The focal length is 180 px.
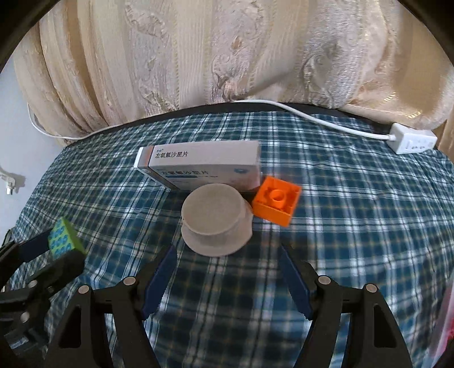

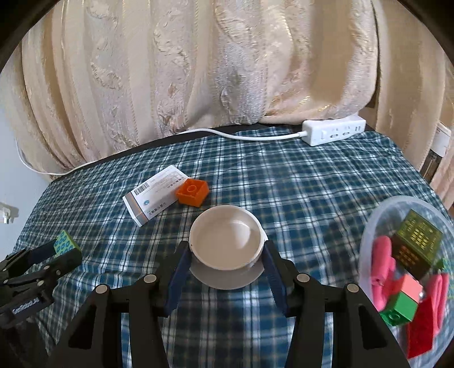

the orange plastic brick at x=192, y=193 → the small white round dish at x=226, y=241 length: 4.8 inches
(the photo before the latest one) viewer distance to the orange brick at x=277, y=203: 5.2 inches
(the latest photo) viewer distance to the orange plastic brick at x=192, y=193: 8.8 inches
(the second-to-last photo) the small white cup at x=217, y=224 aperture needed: 2.2 inches
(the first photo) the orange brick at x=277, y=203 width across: 1.3 inches
